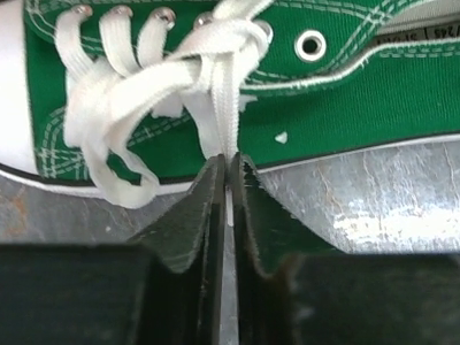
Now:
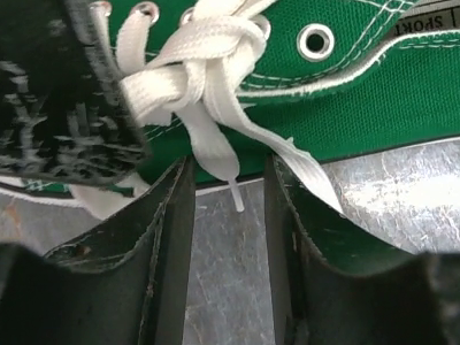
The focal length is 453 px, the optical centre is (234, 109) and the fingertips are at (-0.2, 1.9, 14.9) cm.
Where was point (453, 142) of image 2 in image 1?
[426, 144]
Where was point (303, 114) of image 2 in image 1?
[295, 112]
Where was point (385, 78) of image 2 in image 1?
[367, 82]
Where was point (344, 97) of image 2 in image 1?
[332, 96]
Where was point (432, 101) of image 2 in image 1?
[408, 103]
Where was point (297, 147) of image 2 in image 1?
[289, 142]
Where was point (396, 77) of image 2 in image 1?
[376, 81]
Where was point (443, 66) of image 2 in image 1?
[416, 72]
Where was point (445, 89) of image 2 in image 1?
[418, 93]
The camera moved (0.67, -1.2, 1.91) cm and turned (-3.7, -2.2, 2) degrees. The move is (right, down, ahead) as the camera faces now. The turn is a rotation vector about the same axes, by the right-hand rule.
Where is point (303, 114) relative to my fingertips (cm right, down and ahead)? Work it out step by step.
Match in image 1: (295, 112)
Lens distortion: small
Corrected for the turn = (295, 112) rotated by (3.7, 2.2, -2) degrees = (312, 80)
Parallax in y = 80 − 114 = -34 px
Pixels from centre = 80 − 109 = -29 px
Depth = (focal length × move down − pixels from centre × move ahead) ÷ parallax = (453 × (-1.2) − (-29) × 1.91) ÷ (-34) = (-543.6 − (-55.39)) ÷ (-34) = -488.21 ÷ (-34) = 14.4 cm
Right of the camera = (x − centre x) × depth ÷ focal length = (303 − 234) × 14.4 ÷ 453 = 2.2 cm
Down from the camera = (y − centre y) × depth ÷ focal length = (114 − 109) × 14.4 ÷ 453 = 0.2 cm
From the fingertips = (right, down, depth) − fingertips = (2.2, 0.2, 14.4) − (-0.2, 1.9, 14.9) = (2.4, -1.7, -0.5) cm
If I closed now, would that point be between the fingertips? maybe
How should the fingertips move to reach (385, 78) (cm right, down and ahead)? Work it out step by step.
Match in image 1: (367, 82)
Lens distortion: small
Corrected for the turn = (367, 82) rotated by (3.7, 2.2, -2) degrees = (385, 47)
Parallax in y = 47 − 78 = -31 px
Pixels from centre = 47 − 109 = -62 px
Depth = (focal length × move down − pixels from centre × move ahead) ÷ parallax = (453 × (-1.2) − (-62) × 1.91) ÷ (-31) = (-543.6 − (-118.42)) ÷ (-31) = -425.18 ÷ (-31) = 13.7 cm
Right of the camera = (x − centre x) × depth ÷ focal length = (385 − 234) × 13.7 ÷ 453 = 4.6 cm
Down from the camera = (y − centre y) × depth ÷ focal length = (78 − 109) × 13.7 ÷ 453 = -0.9 cm
From the fingertips = (right, down, depth) − fingertips = (4.6, -0.9, 13.7) − (-0.2, 1.9, 14.9) = (4.8, -2.8, -1.2) cm
If I closed now, would that point be between the fingertips? no
